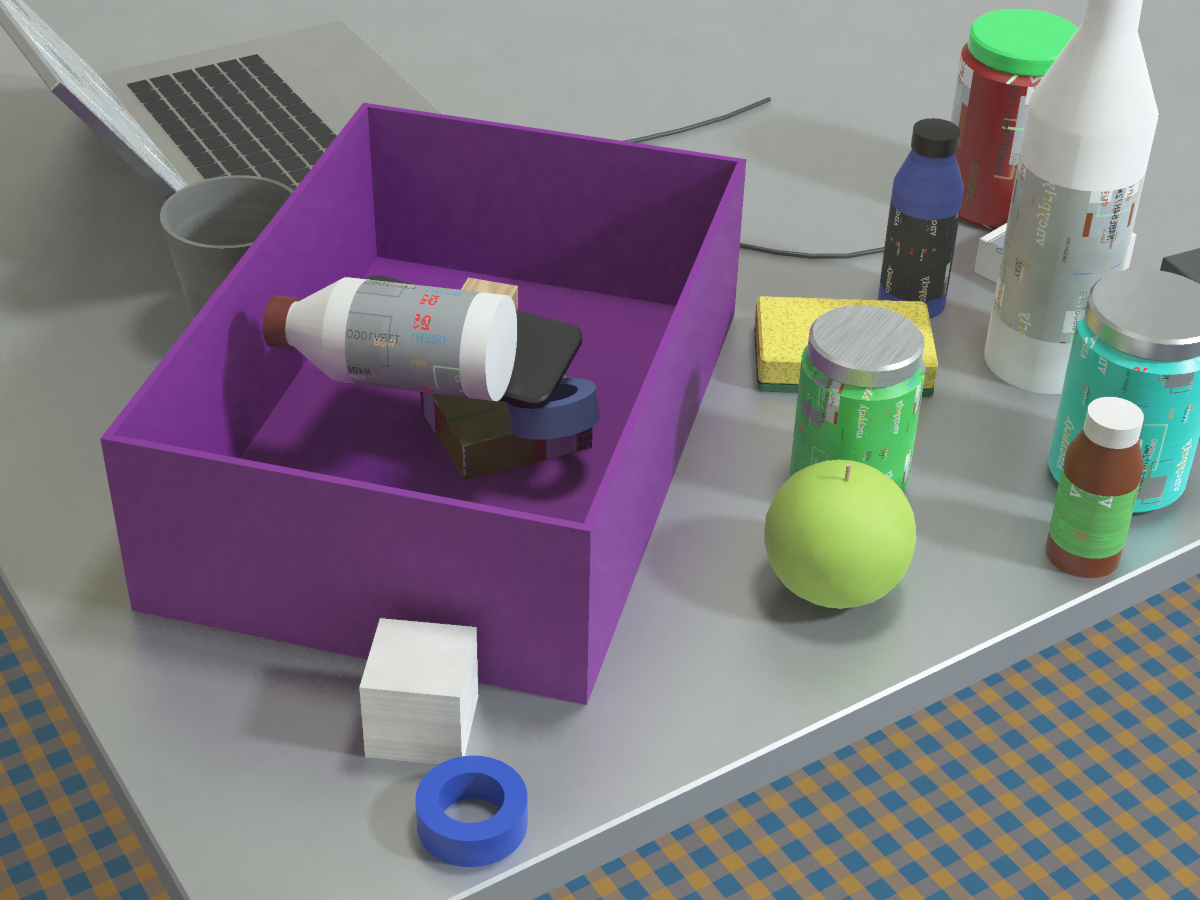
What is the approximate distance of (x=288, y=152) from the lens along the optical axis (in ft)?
4.635

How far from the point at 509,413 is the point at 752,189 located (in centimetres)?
38.9

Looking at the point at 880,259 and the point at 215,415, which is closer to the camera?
the point at 215,415

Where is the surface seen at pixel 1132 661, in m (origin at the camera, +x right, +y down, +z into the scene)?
(0.650, 0.258, 2.297)

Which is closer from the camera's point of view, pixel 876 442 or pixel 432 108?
pixel 876 442

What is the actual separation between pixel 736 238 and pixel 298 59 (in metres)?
0.493

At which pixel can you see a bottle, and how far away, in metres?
(923,218), 1.227 metres

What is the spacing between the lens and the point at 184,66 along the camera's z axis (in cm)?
152.1

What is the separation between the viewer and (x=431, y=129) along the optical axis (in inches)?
49.01

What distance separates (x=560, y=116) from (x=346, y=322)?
1.640 feet

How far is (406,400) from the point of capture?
46.78 inches

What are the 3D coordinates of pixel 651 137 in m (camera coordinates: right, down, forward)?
(0.040, -0.243, 1.464)

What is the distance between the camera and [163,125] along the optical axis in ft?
4.730

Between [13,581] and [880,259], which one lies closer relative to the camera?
[13,581]

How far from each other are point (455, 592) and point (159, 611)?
0.182m

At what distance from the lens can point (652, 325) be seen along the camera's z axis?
4.132 feet

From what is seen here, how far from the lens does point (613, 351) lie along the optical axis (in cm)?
123.5

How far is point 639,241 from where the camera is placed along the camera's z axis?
1.255 metres
